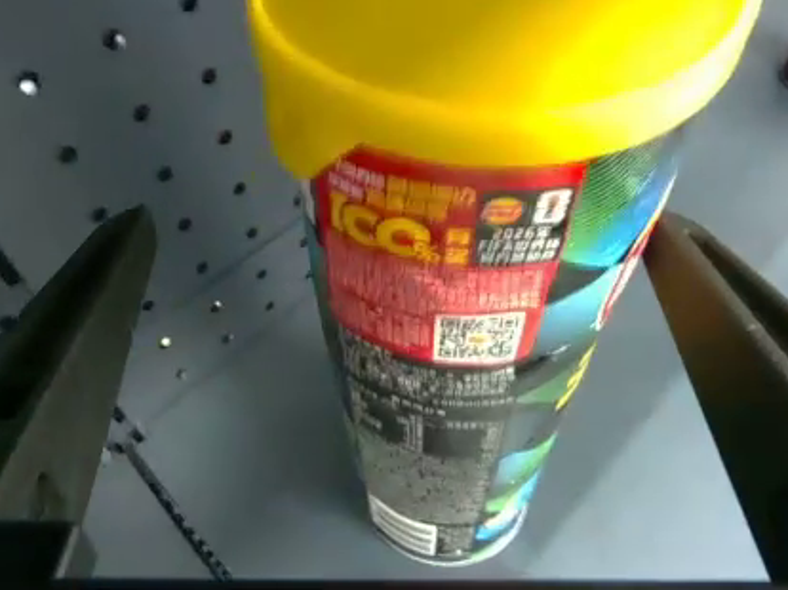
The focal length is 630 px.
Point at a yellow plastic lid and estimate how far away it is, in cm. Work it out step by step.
Location: (488, 37)
Endpoints: (256, 45), (754, 17)
Size in the image = √((754 − 256)² + (45 − 17)²) = 499 px
Actual size ≈ 6.0 cm
Distance from the camera = focal length × actual size / size in the image = 630 × 6.0 / 499 = 7.6 cm
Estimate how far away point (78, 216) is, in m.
0.194
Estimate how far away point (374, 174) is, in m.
0.076
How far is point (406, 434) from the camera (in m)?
0.133
